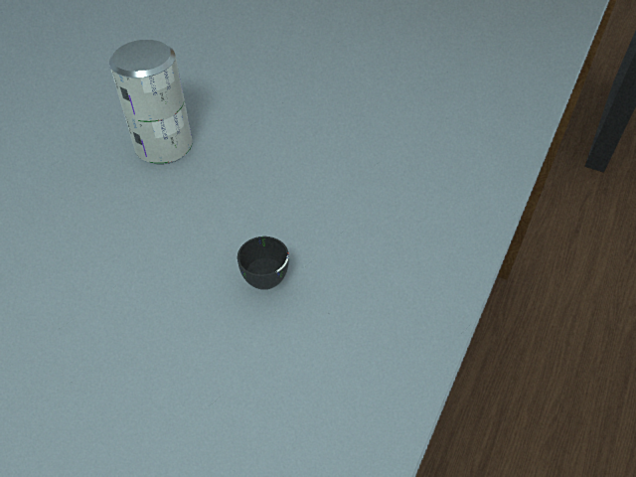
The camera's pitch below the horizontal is 49°.
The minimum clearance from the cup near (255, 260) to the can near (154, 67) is 0.17 metres.
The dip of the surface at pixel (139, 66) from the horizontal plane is 1°.
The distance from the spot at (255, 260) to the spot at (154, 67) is 0.22 metres.
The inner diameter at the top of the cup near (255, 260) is 0.04 metres.
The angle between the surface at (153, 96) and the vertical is 0°.
